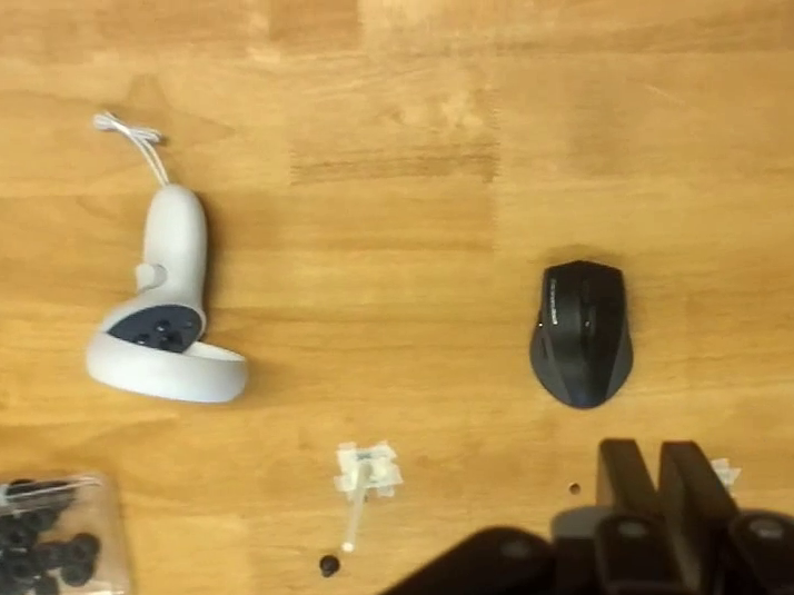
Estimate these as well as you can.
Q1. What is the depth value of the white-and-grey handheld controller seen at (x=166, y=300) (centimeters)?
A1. 51.7 cm

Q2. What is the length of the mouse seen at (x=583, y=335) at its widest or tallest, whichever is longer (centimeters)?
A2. 10.2 cm

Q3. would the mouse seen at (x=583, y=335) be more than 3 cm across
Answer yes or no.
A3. yes

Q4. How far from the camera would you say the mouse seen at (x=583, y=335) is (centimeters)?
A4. 55.0 cm

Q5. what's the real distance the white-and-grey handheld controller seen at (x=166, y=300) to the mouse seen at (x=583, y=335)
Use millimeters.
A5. 270 mm

